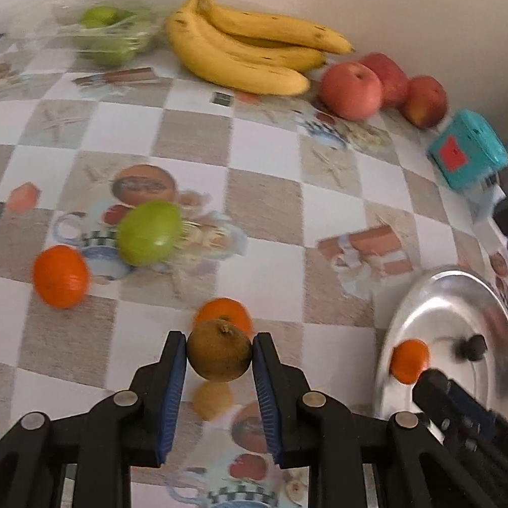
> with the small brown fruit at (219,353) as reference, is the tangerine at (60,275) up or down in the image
up
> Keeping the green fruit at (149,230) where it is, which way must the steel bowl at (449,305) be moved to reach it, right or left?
left
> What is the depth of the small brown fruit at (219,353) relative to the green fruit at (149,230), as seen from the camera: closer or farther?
closer
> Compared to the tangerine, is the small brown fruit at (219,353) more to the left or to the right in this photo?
right
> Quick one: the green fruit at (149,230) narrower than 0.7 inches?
Nope
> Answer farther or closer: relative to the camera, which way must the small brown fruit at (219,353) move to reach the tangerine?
farther
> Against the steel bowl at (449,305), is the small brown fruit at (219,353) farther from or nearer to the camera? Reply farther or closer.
closer
